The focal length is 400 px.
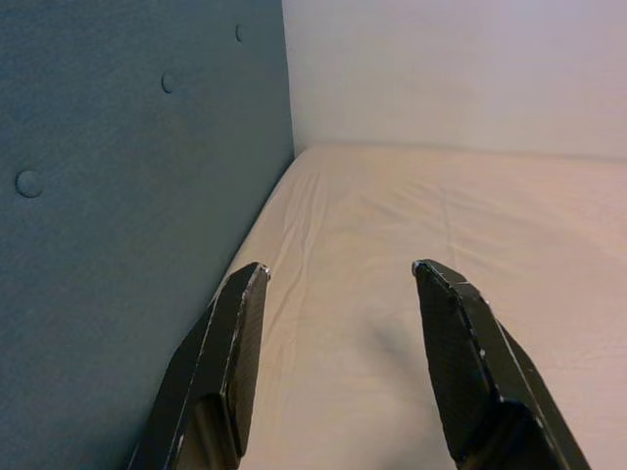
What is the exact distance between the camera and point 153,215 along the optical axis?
47.0cm

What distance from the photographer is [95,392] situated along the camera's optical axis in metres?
0.421

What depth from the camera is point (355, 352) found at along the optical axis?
0.555 meters

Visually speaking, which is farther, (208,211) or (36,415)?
(208,211)

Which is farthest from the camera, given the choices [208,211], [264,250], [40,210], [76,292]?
[264,250]

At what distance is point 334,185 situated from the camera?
0.856 meters

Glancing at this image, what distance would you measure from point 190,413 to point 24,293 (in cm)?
33.9

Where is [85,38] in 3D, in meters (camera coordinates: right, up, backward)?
(-0.201, 0.169, -0.346)

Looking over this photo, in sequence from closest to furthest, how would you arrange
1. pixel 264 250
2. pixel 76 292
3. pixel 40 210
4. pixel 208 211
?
pixel 40 210 < pixel 76 292 < pixel 208 211 < pixel 264 250

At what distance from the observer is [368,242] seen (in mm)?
725

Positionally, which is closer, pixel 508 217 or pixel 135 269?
pixel 135 269

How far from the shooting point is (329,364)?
1.788 feet

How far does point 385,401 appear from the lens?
49.7 centimetres

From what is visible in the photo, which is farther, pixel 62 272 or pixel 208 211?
pixel 208 211

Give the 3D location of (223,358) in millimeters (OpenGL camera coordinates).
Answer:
(-17, -23, -73)

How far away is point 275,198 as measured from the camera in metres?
0.846

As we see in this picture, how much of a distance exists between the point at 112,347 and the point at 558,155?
0.921 metres

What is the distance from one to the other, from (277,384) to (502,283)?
371 millimetres

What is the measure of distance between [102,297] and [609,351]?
0.606 meters

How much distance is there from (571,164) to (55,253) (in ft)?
3.036

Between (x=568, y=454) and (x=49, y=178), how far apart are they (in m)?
0.381

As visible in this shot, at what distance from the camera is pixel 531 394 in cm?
6.8

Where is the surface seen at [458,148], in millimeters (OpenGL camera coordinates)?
(323, 195, -916)
